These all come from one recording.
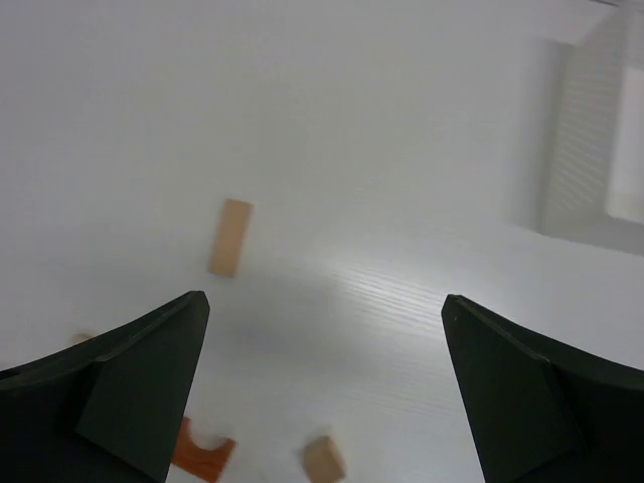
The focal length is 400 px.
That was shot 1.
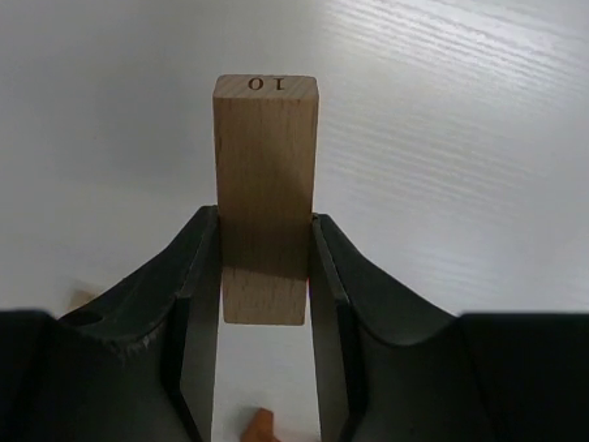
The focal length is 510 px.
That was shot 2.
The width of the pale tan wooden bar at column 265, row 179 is 2.3 cm.
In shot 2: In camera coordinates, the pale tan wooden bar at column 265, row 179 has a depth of 12.3 cm.
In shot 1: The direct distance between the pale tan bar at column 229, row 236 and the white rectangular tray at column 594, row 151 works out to 36.0 cm.
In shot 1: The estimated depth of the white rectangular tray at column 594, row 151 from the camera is 37.0 cm.
